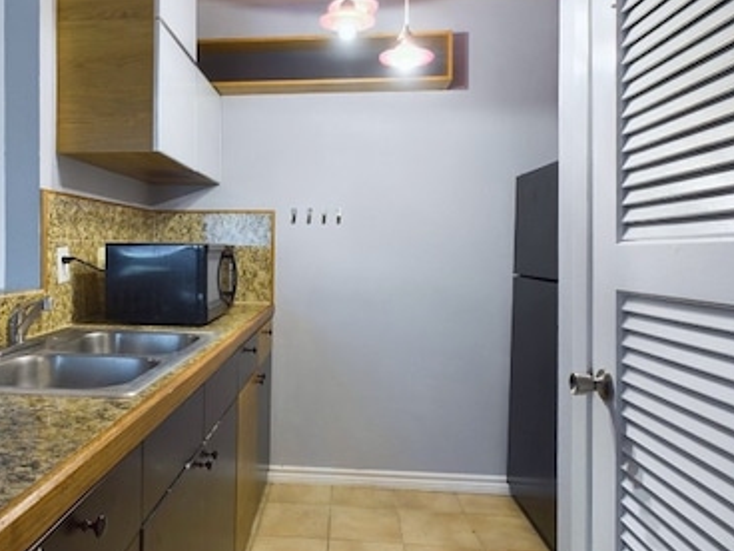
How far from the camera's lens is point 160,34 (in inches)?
69.0

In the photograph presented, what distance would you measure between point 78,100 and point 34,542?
5.03 feet

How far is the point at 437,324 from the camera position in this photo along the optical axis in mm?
2833

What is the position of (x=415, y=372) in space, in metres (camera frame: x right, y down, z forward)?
(0.22, 0.48, 2.84)

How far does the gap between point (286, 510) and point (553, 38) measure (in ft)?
8.34

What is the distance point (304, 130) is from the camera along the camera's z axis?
2.74m

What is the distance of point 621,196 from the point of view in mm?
1178

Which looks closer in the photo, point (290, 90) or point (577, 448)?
point (577, 448)

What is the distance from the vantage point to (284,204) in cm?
276

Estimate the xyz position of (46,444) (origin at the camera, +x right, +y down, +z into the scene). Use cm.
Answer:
(-45, 24, 73)

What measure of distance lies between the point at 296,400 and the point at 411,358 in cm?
62

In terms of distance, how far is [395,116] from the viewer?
276 cm

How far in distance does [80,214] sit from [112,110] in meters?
0.43

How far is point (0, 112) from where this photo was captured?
1578 mm

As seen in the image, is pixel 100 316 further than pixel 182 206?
No

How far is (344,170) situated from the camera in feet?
9.09

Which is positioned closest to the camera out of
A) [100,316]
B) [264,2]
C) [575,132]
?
[575,132]

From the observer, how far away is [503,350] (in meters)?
2.84

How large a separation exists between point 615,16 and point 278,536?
214 centimetres

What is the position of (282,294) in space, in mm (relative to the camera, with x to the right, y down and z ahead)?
(-448, 94, 2796)

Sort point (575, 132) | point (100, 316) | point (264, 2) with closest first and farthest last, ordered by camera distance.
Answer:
1. point (575, 132)
2. point (100, 316)
3. point (264, 2)

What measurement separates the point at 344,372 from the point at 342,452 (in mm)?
407

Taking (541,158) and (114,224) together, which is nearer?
(114,224)
